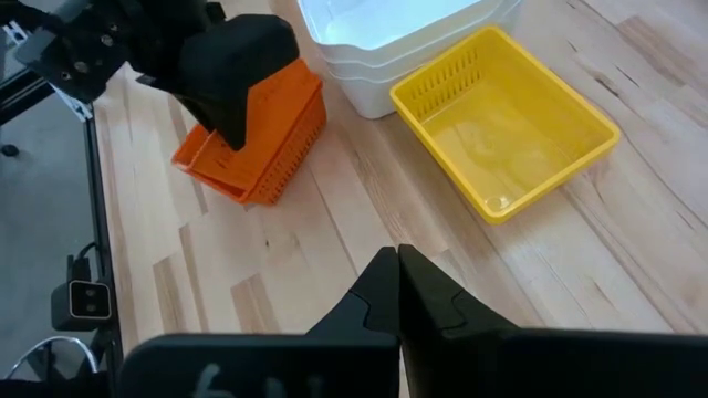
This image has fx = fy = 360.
- distance from camera to the spot at pixel <44, 60>: 0.188 m
- distance between the spot at pixel <105, 370> and the spot at pixel <231, 222>: 0.215 m
- distance the spot at pixel <95, 306> to the spot at pixel <596, 83>: 0.578 m
